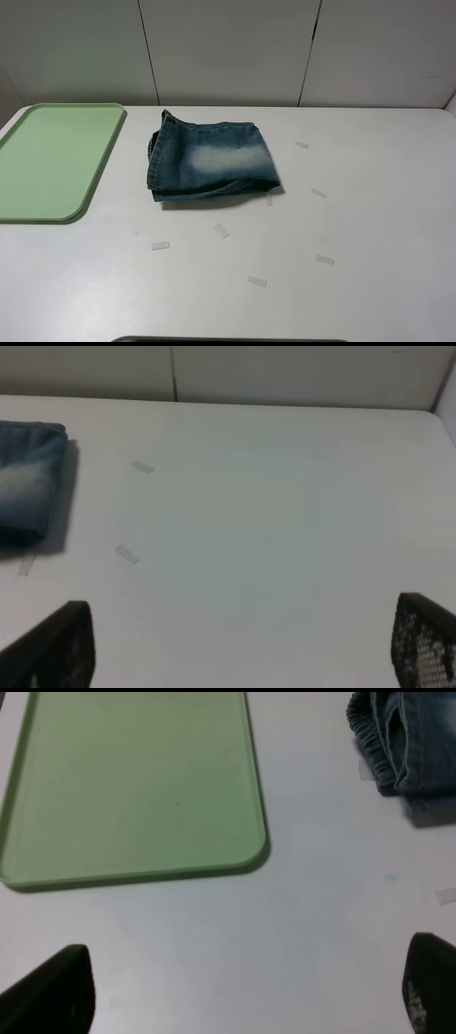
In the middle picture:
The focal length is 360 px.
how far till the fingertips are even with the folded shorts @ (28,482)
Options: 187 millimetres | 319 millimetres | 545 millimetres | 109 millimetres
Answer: 319 millimetres
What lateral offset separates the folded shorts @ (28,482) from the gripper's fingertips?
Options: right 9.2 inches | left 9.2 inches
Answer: left 9.2 inches
